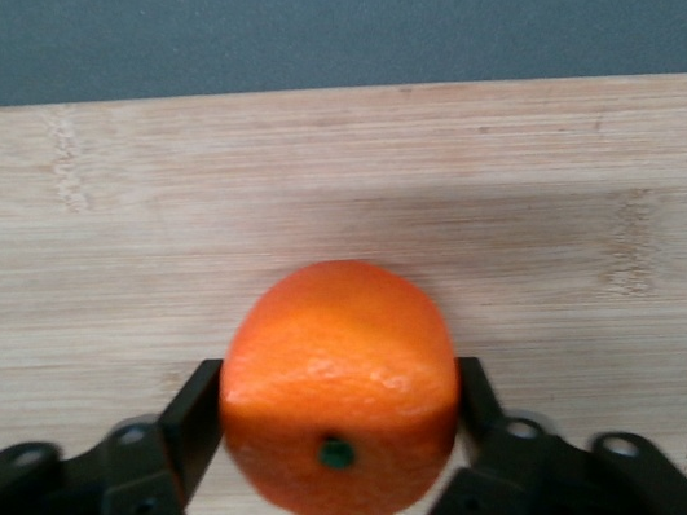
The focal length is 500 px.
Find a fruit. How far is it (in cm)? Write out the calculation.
Pixel: (339, 379)
Opposite edges: (220, 388), (458, 388)
Apparent size = 458 - 220 = 238 px
Physical size: about 6.1 cm
Distance = focal length * physical size / apparent size = 500 * 6.1 / 238 = 12.8 cm
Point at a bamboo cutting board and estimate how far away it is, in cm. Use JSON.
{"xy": [590, 224], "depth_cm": 16.4}
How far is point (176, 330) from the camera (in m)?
0.177
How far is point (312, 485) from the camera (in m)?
0.124
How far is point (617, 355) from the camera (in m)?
0.174
